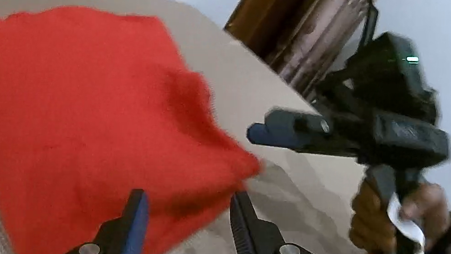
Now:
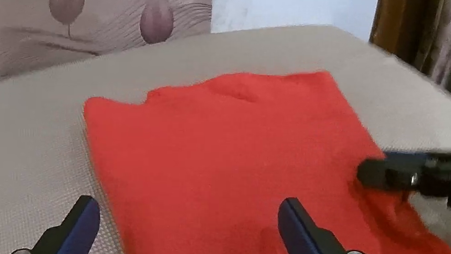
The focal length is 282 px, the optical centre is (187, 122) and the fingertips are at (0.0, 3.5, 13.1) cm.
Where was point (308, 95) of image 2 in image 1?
[139, 33]
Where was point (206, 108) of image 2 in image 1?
[53, 28]
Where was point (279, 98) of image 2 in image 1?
[114, 32]
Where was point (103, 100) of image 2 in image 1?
out of view
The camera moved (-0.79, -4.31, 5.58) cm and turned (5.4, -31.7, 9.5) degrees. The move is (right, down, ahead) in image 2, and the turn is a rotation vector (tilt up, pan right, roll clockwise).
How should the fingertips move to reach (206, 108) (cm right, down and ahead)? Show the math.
Match in image 1: (53, 28)
Lens distortion: too large to triangulate
Estimated depth ≈ 23.3 cm
Right of the camera = (x - centre x) × depth / focal length = (206 - 187) × 23.3 / 282 = 1.6 cm
Down from the camera = (y - centre y) × depth / focal length = (108 - 122) × 23.3 / 282 = -1.2 cm
Offset = (right, down, depth) - fingertips = (1.6, -1.2, 23.3) - (0.0, 3.5, 13.1) = (1.6, -4.7, 10.2) cm
If I closed now, would that point be between the fingertips? no
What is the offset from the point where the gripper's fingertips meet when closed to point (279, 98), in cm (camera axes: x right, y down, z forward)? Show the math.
Match in image 1: (114, 32)
Lens distortion: too large to triangulate
Estimated depth ≈ 23.9 cm
Right of the camera ≈ 8.1 cm
Down from the camera ≈ -2.1 cm
Offset = (right, down, depth) - fingertips = (8.1, -2.1, 23.9) - (0.0, 3.5, 13.1) = (8.1, -5.6, 10.8) cm
If I closed now, would that point be between the fingertips? no
